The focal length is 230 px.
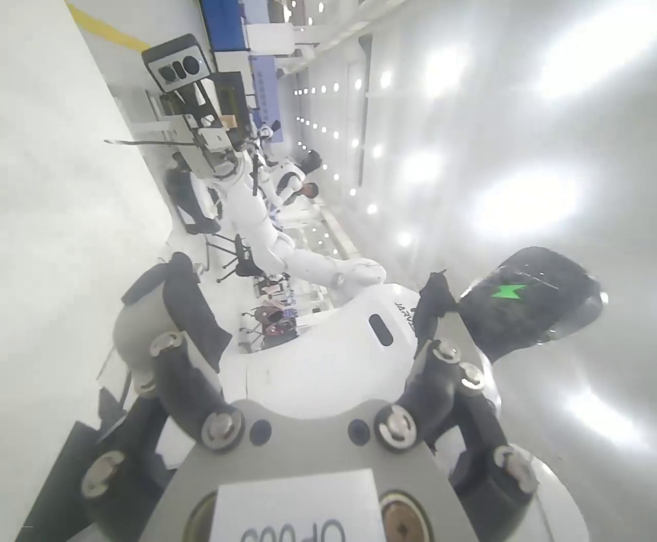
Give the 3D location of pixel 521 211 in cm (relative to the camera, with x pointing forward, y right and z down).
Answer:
(219.3, 197.2, -55.6)

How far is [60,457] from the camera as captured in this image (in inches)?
8.42

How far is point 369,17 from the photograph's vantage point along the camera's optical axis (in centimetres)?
421.2

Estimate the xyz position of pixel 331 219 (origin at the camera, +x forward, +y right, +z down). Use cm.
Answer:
(717.9, 49.9, -156.9)

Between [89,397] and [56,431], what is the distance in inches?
1.65

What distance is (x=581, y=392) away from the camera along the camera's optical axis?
7.693 feet

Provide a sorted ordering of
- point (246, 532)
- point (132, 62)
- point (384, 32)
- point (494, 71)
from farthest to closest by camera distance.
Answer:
1. point (384, 32)
2. point (494, 71)
3. point (132, 62)
4. point (246, 532)

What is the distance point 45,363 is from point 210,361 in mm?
272

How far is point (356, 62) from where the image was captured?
5.15m

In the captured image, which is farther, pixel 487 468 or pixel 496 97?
pixel 496 97

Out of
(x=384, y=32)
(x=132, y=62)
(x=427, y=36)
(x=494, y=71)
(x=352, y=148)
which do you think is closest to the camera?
(x=132, y=62)

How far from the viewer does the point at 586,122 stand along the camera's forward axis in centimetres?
175.9

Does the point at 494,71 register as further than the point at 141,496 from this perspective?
Yes

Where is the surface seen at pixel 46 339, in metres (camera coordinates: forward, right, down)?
(0.235, -0.277, 0.072)

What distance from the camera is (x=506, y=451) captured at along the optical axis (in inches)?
2.68

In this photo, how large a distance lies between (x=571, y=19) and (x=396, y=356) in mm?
3026

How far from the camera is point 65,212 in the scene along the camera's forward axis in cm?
29.5

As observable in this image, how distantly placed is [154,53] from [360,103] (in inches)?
252.48

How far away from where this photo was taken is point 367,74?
16.050 feet

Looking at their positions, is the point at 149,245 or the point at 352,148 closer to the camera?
the point at 149,245

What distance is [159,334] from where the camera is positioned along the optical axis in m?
0.08

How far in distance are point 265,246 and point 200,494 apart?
0.57 m

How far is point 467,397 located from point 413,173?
455.5cm
